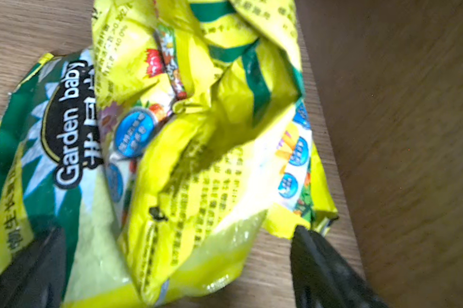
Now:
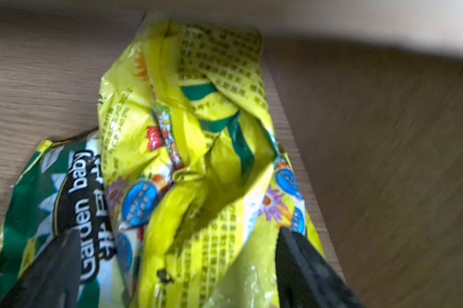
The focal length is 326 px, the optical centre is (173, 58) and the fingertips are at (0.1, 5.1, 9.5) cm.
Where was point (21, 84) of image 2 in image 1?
out of view
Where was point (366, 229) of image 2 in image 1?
[379, 162]
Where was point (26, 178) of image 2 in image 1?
[24, 87]
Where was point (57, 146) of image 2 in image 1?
[57, 58]
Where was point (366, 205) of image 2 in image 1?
[383, 137]
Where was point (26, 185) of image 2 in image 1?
[23, 93]
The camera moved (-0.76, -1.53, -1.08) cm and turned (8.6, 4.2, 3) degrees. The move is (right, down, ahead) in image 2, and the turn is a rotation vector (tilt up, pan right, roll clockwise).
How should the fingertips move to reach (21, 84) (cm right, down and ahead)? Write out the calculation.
Match in image 1: out of view, so can't triangulate
Depth by eye ≈ 21.0 cm
Right of the camera ≈ -9.8 cm
Down from the camera ≈ 1.5 cm
From the fingertips = (right, down, depth) − fingertips = (-9.8, 1.5, 21.0) − (0.1, 5.1, 9.5) = (-9.9, -3.6, 11.5) cm
Between the fingers? no
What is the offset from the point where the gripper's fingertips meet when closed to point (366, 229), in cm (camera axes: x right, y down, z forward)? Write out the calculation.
Match in image 1: (379, 162)
Lens distortion: small, but non-square pixels can throw off triangulation
Depth by eye ≈ 15.1 cm
Right of the camera ≈ 8.9 cm
Down from the camera ≈ 7.4 cm
From the fingertips = (right, down, depth) − fingertips = (8.9, 7.4, 15.1) − (0.1, 5.1, 9.5) = (8.8, 2.3, 5.6) cm
Between the fingers? no
